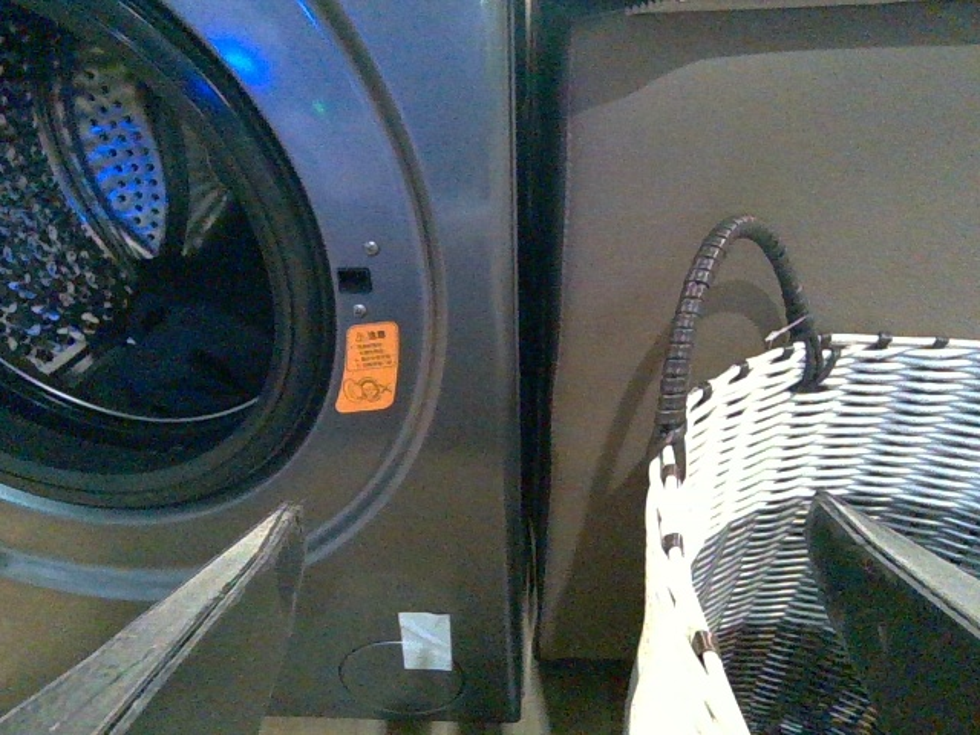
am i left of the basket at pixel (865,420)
yes
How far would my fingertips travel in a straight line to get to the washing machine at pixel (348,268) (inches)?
10.0
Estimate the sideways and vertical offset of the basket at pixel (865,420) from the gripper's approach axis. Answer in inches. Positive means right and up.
(8.4, -5.2)
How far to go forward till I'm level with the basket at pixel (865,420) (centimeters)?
22.1
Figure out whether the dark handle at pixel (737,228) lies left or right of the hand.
right
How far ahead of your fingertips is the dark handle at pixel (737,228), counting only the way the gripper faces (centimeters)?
18.6
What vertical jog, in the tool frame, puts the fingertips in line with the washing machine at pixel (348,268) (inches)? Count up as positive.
-1.7
